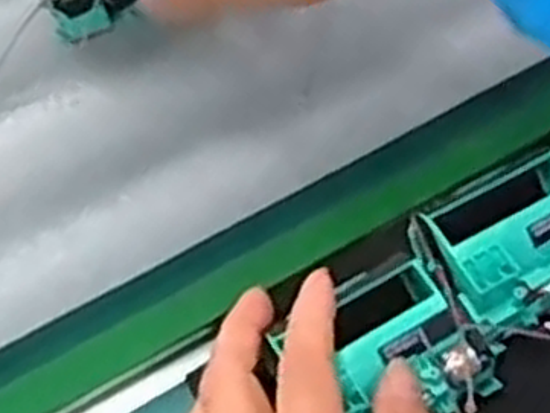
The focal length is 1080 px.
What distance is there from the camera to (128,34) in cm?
50.6

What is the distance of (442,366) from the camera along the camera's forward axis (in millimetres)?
386

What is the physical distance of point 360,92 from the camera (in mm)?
495

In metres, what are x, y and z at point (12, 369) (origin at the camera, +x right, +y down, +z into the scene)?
(-0.100, 0.064, 0.450)

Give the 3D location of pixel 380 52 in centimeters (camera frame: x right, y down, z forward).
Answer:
(4.9, -7.2, 50.5)

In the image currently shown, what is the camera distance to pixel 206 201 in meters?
0.47

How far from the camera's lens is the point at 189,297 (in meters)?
0.46

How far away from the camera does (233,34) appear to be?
0.51 m

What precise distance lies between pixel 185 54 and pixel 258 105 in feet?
0.14

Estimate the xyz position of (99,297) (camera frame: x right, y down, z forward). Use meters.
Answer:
(-0.069, 0.037, 0.455)

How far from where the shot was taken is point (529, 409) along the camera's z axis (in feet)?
1.30

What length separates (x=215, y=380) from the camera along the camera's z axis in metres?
0.39

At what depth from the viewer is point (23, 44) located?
51.1 centimetres
